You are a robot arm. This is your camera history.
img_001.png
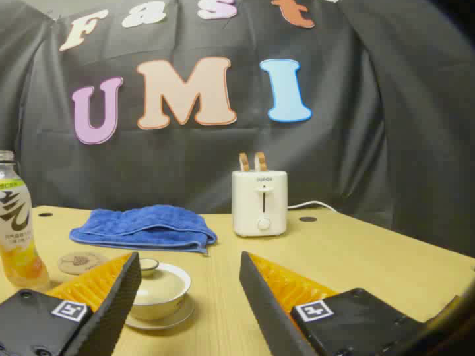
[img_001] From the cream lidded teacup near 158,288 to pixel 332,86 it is 0.878 m.
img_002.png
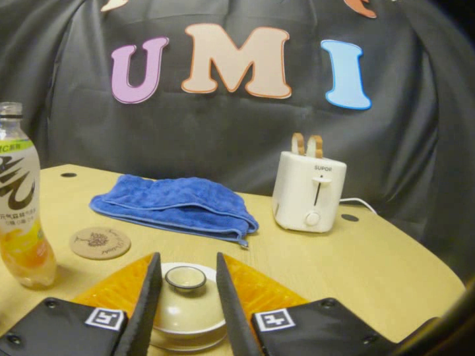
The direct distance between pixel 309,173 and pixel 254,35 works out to 0.616 m.
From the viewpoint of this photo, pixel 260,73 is 0.639 m away.
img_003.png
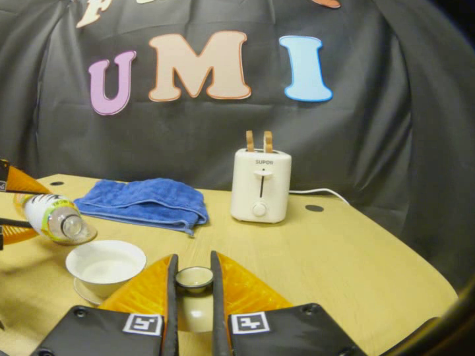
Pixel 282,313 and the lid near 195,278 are 0.062 m apart.
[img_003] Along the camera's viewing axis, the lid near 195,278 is 0.112 m out.
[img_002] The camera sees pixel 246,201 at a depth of 0.597 m.
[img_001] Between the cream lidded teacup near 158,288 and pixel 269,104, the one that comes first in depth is the cream lidded teacup near 158,288.
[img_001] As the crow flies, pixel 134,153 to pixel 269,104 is 0.560 m.
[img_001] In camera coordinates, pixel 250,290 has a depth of 0.120 m.
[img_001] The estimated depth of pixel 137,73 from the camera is 0.714 m.
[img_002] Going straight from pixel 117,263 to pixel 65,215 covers 0.198 m.
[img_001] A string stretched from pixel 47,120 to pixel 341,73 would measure 1.366 m.
